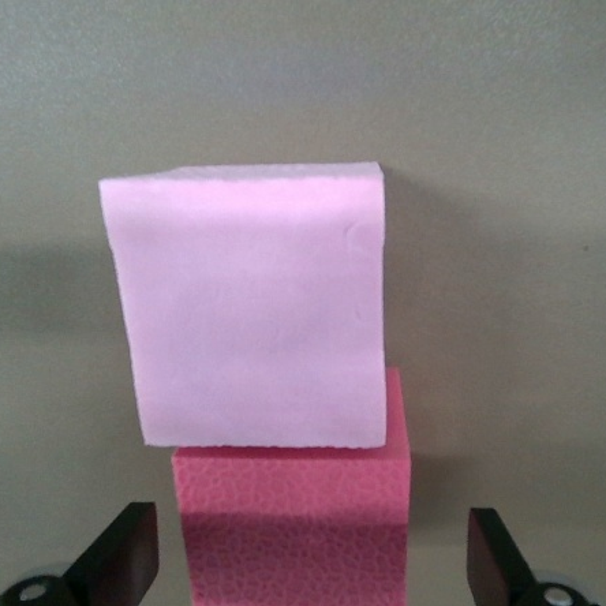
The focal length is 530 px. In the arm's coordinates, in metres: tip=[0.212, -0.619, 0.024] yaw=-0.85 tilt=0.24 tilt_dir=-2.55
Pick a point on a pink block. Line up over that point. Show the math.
Pink block: pixel (295, 532)
Going straight down, the gripper lands at: (313, 533)
Gap right in the image ~ -0.001 m
Gap up in the image ~ 0.021 m
Image right, in the arm's axes = (cos(yaw), sin(yaw)) = (cos(-0.85), sin(-0.85)) = (0.660, -0.751)
Image up, in the arm's axes = (-sin(yaw), cos(yaw)) = (0.751, 0.660)
Move = gap right * image right + gap up * image up = -0.001 * (0.660, -0.751) + 0.021 * (0.751, 0.660) = (0.015, 0.015) m
Goal = tip + move = (0.212, -0.619) + (0.015, 0.015) = (0.227, -0.604) m
Length of the move = sqrt(0.015**2 + 0.015**2) = 0.021 m
Lined up to begin with (within 0.02 m)? 0.021 >= 0.02, so no
